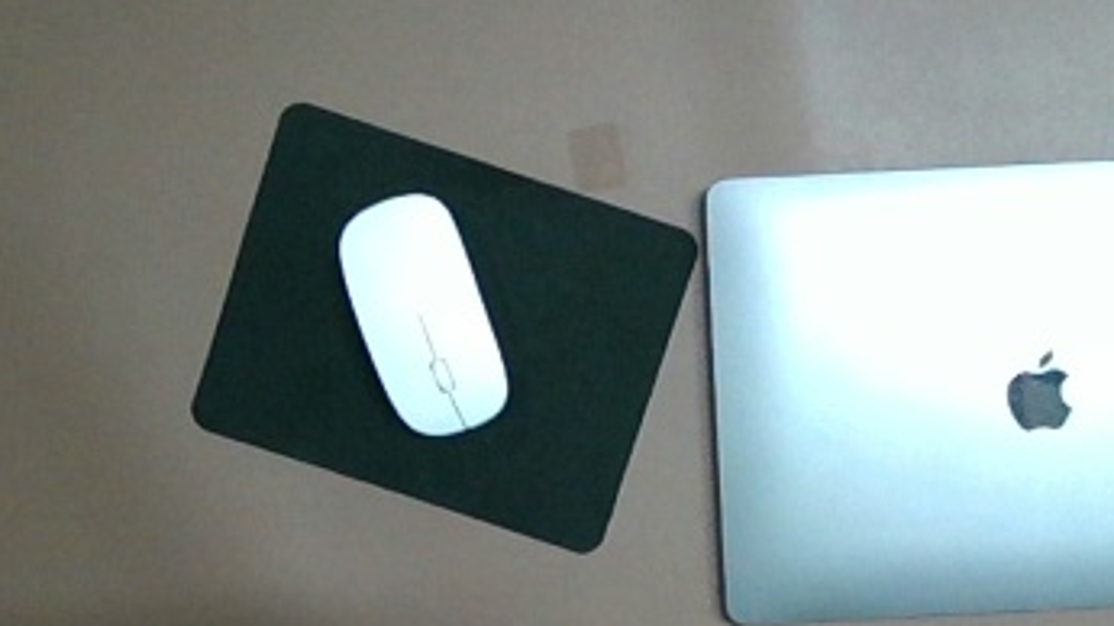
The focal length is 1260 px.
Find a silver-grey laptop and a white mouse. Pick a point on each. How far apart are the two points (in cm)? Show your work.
Silver-grey laptop: pixel (1038, 385), depth ≈ 59.3 cm
White mouse: pixel (427, 333), depth ≈ 57.5 cm
Gap across the image ≈ 28.6 cm
Depth gap = 59.3 - 57.5 = 1.8 cm
Distance = sqrt(gap across the image^2 + depth gap^2) = sqrt(28.6^2 + 1.8^2) = 28.7 cm
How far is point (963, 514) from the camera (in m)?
0.60
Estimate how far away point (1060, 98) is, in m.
0.59
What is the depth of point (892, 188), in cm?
58.4
